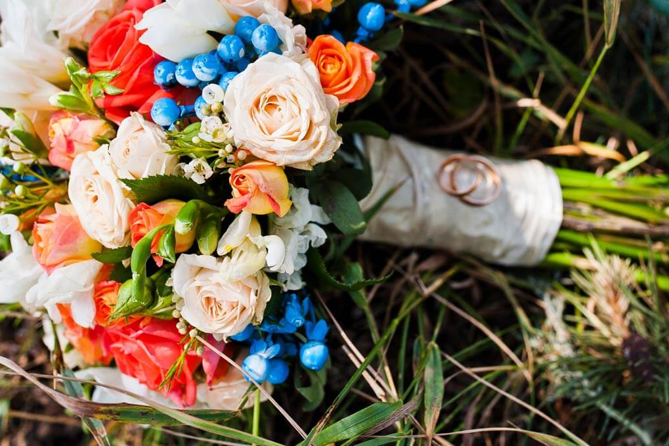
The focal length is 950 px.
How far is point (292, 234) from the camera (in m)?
0.403
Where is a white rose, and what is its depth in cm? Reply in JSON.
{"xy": [282, 112], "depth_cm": 37.4}
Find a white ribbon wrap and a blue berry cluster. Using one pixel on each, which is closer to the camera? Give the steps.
White ribbon wrap: at (456, 218), depth ≈ 50.4 cm
Blue berry cluster: at (213, 67), depth ≈ 39.6 cm
Comparison: 39.6 < 50.4
Closer to the camera: blue berry cluster
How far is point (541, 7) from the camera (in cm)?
51.2
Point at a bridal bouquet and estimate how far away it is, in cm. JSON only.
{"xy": [180, 144], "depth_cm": 38.9}
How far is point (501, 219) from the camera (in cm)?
50.6
